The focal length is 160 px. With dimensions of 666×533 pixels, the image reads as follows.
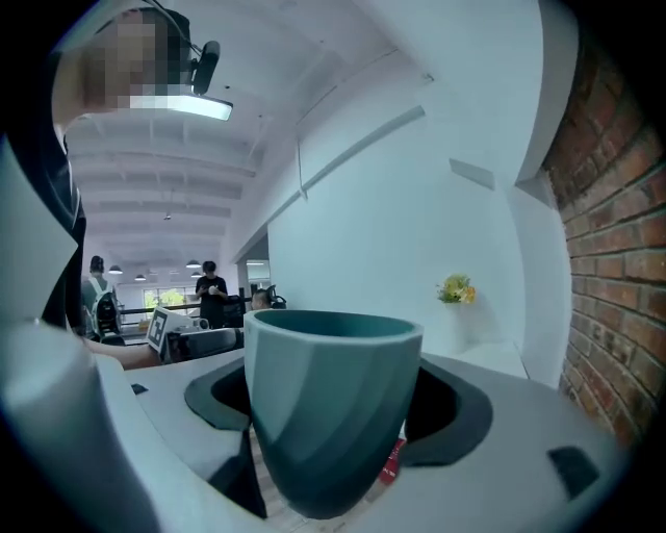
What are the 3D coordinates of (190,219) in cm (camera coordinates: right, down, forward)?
(-433.8, -147.9, 370.1)

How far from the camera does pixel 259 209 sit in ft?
7.691

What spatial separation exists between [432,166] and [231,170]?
3.118 metres

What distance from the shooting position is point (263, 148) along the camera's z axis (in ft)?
7.377

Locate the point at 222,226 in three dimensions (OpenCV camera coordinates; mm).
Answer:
(-3783, -1404, 4605)

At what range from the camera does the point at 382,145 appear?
0.907 meters

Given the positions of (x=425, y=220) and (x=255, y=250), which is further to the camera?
(x=255, y=250)

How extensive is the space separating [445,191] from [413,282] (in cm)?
52.6

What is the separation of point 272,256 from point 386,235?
5.558 ft

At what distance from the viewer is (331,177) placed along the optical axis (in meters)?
1.268

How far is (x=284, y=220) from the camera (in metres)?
1.857

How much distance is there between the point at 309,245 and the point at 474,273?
1.290 m

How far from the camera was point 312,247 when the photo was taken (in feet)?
4.787

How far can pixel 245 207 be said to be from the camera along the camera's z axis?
9.960 feet

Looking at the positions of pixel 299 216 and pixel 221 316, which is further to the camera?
pixel 221 316

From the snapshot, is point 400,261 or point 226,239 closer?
point 400,261

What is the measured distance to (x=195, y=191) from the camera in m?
2.611
